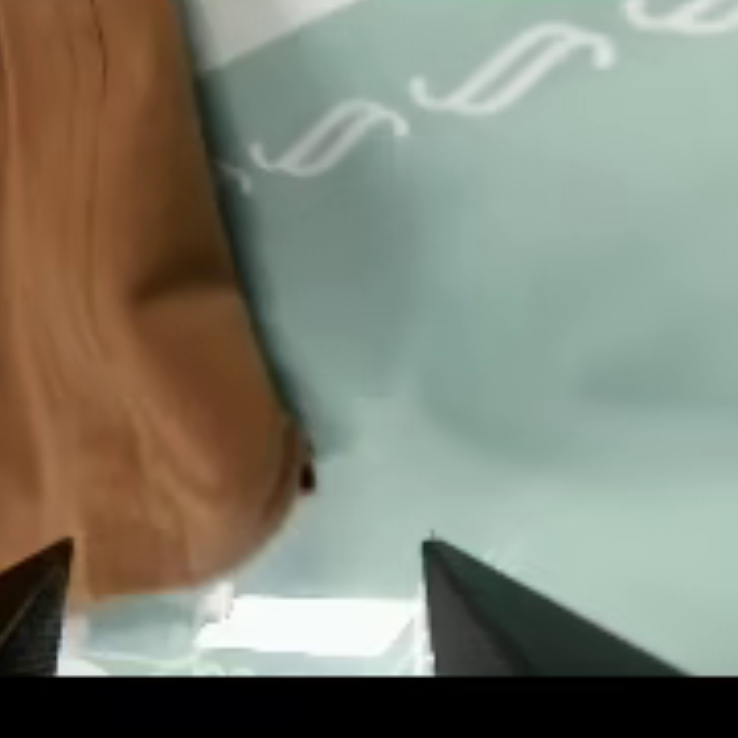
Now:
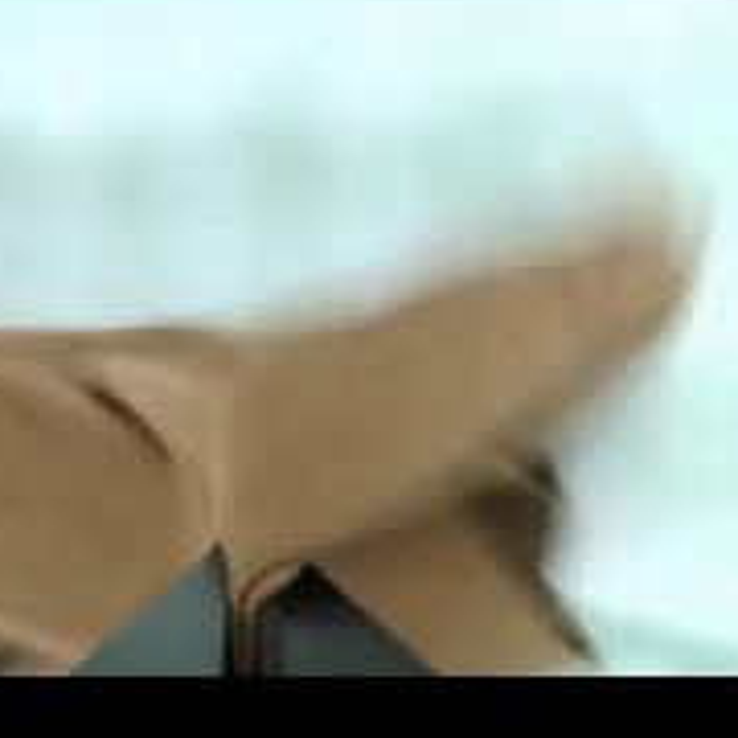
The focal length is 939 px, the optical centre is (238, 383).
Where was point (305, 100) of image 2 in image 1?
out of view
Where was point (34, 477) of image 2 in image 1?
out of view
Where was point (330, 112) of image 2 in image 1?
out of view
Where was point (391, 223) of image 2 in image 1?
out of view
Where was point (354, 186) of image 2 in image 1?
out of view
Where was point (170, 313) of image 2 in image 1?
out of view
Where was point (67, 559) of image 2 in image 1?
out of view
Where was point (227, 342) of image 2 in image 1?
out of view
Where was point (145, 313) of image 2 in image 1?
out of view
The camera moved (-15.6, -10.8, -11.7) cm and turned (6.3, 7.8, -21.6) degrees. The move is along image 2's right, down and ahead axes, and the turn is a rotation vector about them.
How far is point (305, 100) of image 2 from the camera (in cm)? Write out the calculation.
Same point in image 1: out of view, so can't triangulate
Estimated depth ≈ 34.5 cm
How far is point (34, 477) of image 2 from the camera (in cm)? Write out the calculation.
Same point in image 1: out of view, so can't triangulate
Estimated depth ≈ 41.9 cm
